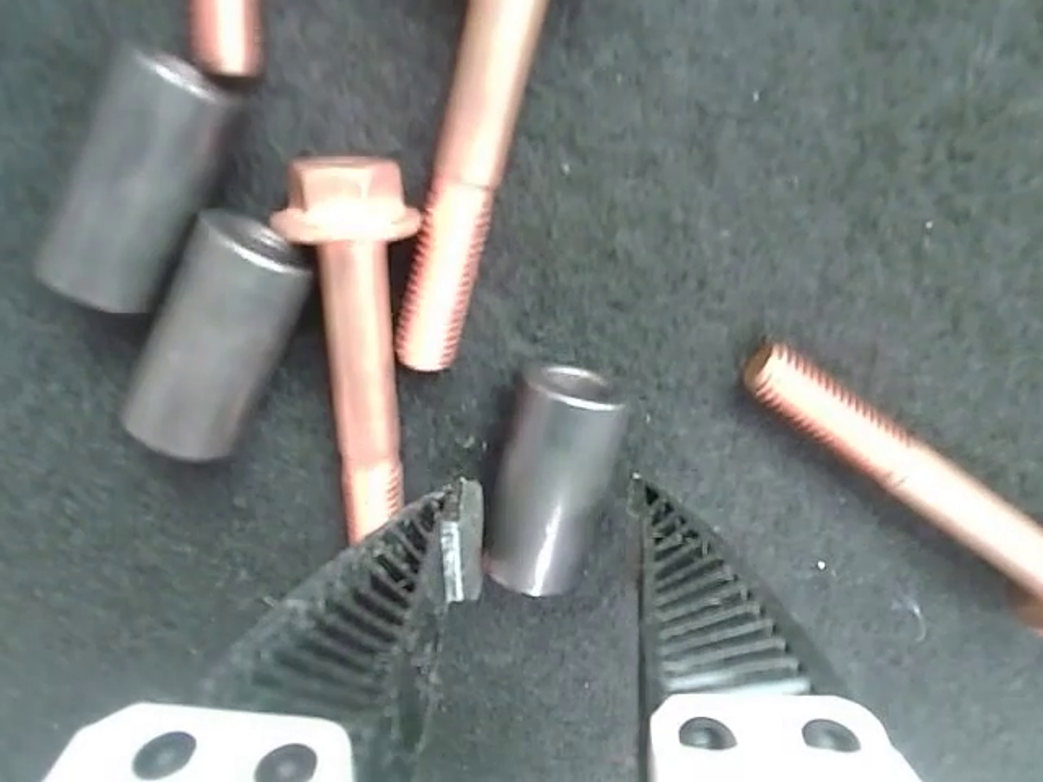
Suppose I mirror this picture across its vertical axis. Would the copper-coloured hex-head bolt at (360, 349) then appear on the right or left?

right

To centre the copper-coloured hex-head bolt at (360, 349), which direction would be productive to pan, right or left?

left

